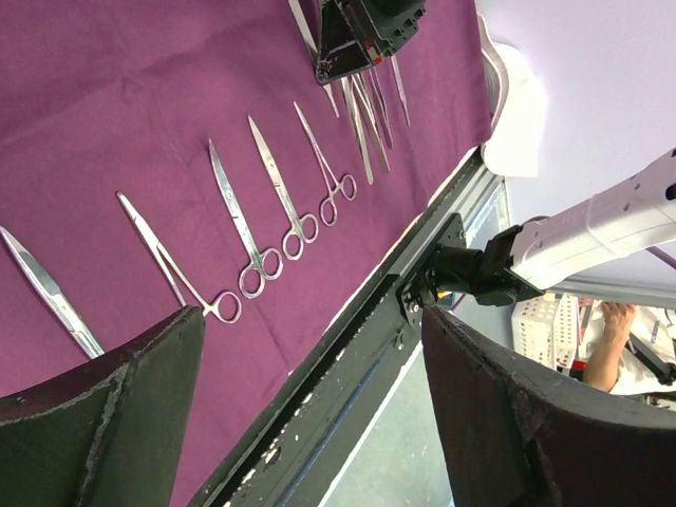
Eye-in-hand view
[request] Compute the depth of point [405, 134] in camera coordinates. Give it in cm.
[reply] 56.7
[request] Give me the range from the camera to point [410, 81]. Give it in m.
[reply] 0.565
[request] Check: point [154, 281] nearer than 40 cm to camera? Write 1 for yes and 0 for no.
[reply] 1
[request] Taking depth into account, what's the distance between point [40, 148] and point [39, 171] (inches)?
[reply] 0.5
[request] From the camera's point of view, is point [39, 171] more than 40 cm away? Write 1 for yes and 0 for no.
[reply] 0
